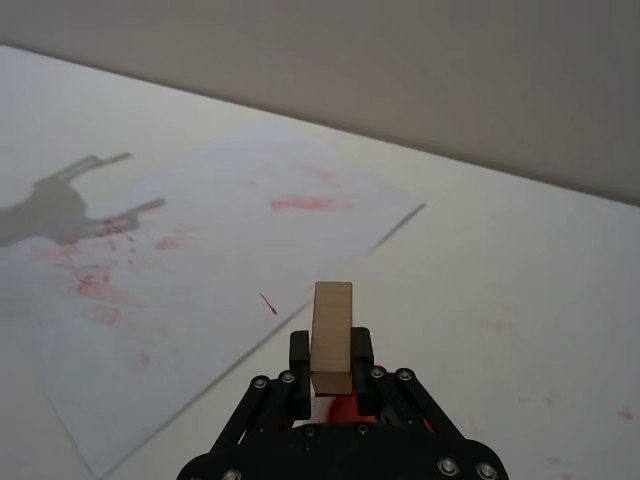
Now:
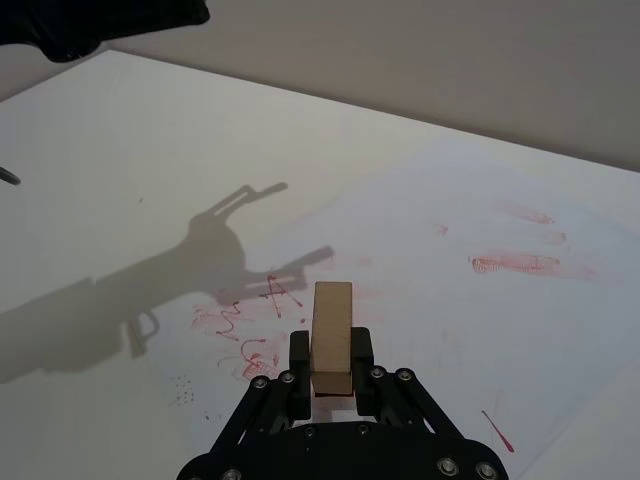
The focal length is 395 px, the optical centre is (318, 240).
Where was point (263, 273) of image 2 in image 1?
[101, 219]
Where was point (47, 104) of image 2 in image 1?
out of view
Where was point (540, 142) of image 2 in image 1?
[336, 124]
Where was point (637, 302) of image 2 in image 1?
[378, 223]
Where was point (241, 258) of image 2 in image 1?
[82, 210]
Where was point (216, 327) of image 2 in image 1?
[54, 260]
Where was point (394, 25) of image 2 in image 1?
[219, 27]
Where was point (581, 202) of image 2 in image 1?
[356, 164]
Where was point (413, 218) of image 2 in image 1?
[232, 177]
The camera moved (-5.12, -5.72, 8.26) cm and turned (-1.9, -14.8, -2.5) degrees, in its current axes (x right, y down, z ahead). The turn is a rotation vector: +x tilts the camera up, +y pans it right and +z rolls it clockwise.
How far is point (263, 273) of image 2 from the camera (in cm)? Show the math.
In image 1: (101, 219)
Lens distortion: small
With the camera's turn undone = (101, 219) rotated by (1.9, 14.8, 2.5) degrees = (221, 202)
Shift in y = 202 - 273 = -71 px
Pixels from centre = 202 - 240 = -38 px
Depth = (focal length · move down - pixels from centre · move ahead) / shift = (395 · (-5.72) - (-38) · 8.26) / (-71) = (-2259.4 - (-313.88)) / (-71) = -1945.52 / (-71) = 27.4 cm
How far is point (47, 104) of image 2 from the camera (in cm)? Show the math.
In image 1: out of view, so can't triangulate
Estimated depth ≈ 50.5 cm
